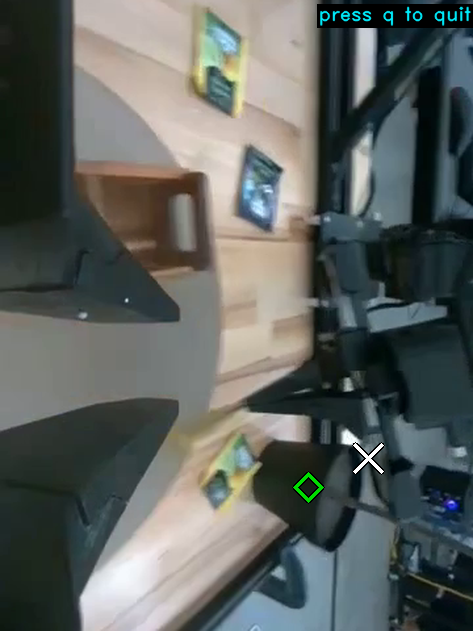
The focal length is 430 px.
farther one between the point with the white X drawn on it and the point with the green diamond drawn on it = point with the green diamond drawn on it
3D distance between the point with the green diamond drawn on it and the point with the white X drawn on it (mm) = 166
